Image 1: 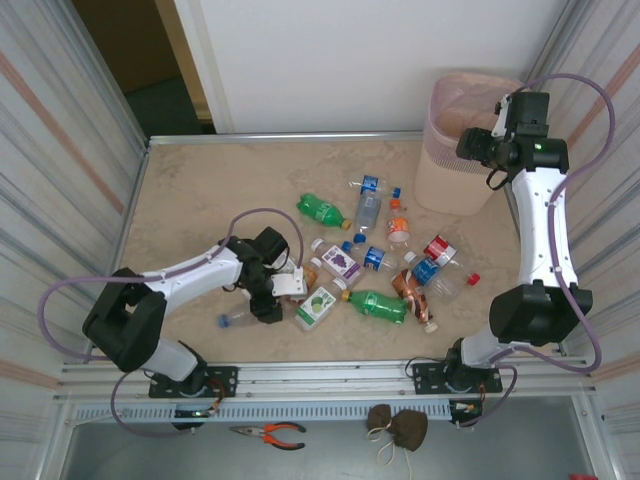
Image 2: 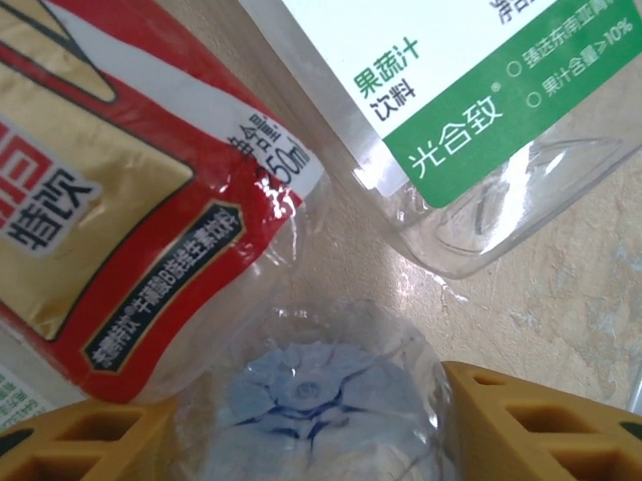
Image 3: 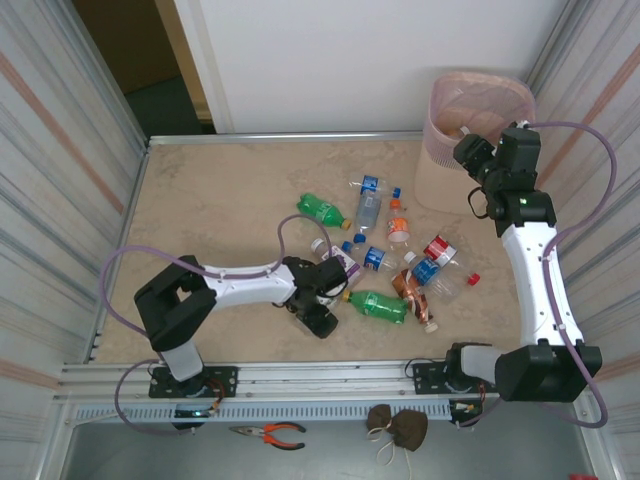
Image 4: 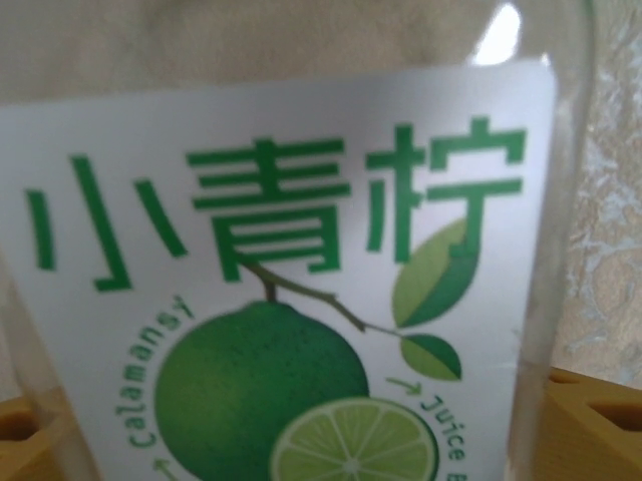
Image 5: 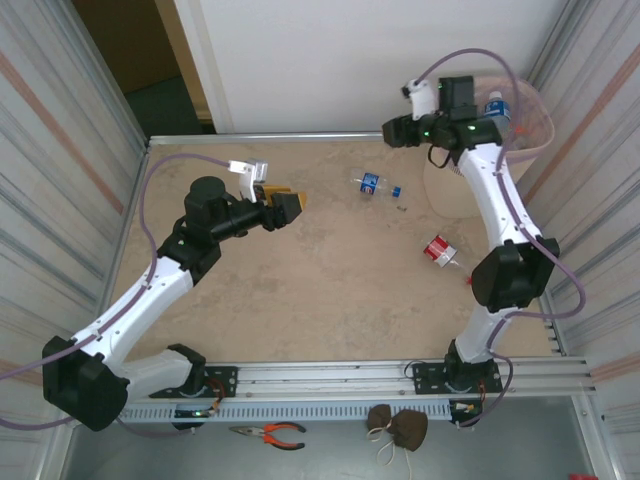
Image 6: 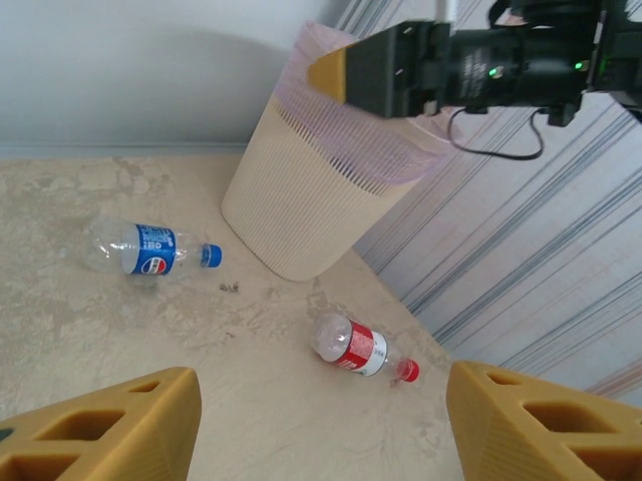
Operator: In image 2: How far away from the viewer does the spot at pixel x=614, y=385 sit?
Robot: 5.7 inches
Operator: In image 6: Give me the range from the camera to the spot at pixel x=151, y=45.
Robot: 23.6 inches
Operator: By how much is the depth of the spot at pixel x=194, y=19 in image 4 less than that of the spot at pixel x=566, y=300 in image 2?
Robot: 2.6 inches
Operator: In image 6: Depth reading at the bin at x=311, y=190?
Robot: 19.2 inches
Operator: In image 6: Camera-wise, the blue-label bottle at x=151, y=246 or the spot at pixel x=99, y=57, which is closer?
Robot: the blue-label bottle at x=151, y=246
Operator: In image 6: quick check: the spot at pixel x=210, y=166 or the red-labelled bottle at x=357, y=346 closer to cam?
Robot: the red-labelled bottle at x=357, y=346
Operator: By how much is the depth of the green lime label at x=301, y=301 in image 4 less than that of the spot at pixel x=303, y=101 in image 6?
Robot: 16.1 inches
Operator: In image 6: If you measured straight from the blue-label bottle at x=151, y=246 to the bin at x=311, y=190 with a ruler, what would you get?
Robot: 7.7 inches
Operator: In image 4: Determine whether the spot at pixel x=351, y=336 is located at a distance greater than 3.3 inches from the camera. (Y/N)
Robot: N
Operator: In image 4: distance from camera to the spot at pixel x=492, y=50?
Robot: 2.8 inches
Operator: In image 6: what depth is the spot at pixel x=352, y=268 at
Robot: 28.9 inches
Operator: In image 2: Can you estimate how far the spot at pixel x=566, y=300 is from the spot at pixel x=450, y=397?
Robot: 3.1 inches
